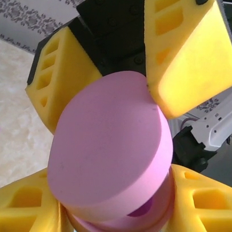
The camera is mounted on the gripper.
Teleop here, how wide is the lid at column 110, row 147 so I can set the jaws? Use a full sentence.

Measured across, the lid at column 110, row 147 comes to 4.1 centimetres.

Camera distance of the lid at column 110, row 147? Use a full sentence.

Seen from the camera, the lid at column 110, row 147 lies at a depth of 6.7 centimetres.

